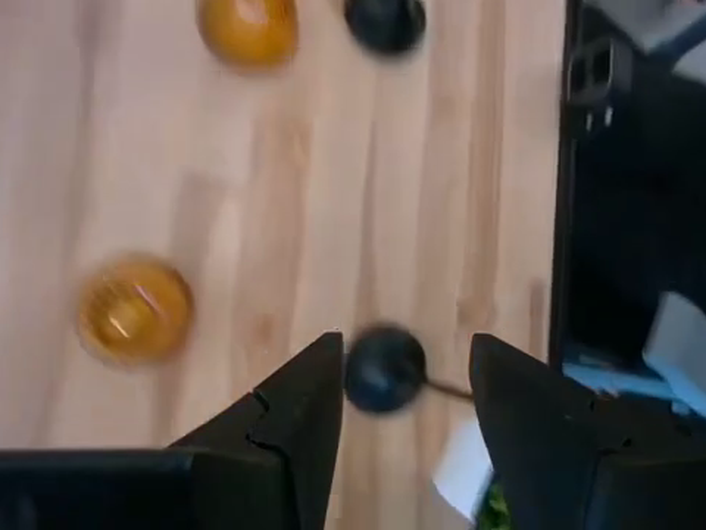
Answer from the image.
depth from camera for the point at column 527, row 259
16.3 inches
depth from camera for the black holder near column 384, row 370
13.3 inches
depth from camera for the point at column 539, row 187
16.6 inches
depth from camera for the point at column 390, row 137
14.5 inches
depth from camera for the point at column 52, row 342
11.0 inches
depth from camera for the point at column 600, row 386
30.3 inches
Tell me the distance from the viewpoint to the point at column 59, row 402.
11.0 inches
How much distance separates the camera from the point at column 94, row 33?
11.6 inches
